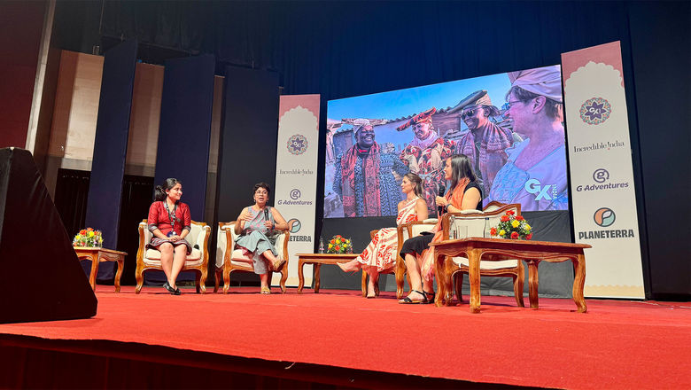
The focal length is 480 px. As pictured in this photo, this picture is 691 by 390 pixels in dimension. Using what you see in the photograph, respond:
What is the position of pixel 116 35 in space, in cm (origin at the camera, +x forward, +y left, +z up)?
(820, 394, 274)

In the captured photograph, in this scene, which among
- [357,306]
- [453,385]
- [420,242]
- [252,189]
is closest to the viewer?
[453,385]

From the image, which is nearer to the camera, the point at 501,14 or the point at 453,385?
the point at 453,385

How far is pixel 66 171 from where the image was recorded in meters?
7.79

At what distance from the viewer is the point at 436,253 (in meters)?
3.55

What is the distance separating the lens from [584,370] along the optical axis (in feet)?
3.44

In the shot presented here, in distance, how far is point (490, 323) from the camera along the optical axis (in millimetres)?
2203

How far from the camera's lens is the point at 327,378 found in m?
1.03

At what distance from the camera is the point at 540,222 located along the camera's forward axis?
633cm

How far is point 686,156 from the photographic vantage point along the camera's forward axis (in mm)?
5965

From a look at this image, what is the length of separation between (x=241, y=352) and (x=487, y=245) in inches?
90.4

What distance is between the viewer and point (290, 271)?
7.80 meters

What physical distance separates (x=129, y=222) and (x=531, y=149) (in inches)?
257

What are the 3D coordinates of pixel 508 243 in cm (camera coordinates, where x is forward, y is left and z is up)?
(316, -108, -32)

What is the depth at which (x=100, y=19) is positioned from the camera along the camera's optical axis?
27.0 feet

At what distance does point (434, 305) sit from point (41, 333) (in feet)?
9.39

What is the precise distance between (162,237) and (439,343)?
3.87 m

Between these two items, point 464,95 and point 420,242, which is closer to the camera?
point 420,242

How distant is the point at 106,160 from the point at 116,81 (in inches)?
52.2

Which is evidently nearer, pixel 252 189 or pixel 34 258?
pixel 34 258

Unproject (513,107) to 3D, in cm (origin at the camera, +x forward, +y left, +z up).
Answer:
(673, -237, 123)

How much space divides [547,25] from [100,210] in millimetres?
7450

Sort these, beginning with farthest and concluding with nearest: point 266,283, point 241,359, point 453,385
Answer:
point 266,283 > point 241,359 > point 453,385
